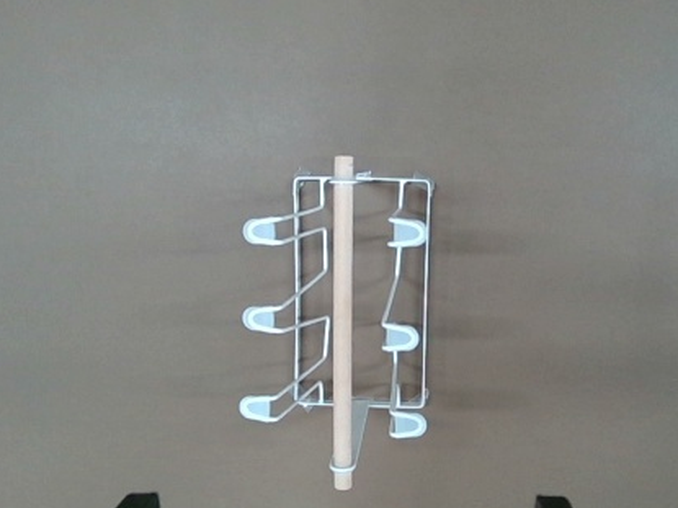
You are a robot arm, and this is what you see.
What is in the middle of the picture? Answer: A wire rack with a wooden rod
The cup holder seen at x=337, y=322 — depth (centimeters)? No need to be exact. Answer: 46 centimetres
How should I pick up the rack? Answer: Grip it firmly by a sturdy part of the frame and avoid bending the thin wires.
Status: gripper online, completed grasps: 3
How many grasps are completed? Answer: The status reports 3 completed grasps.
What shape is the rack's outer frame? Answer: The outer frame is rectangular.
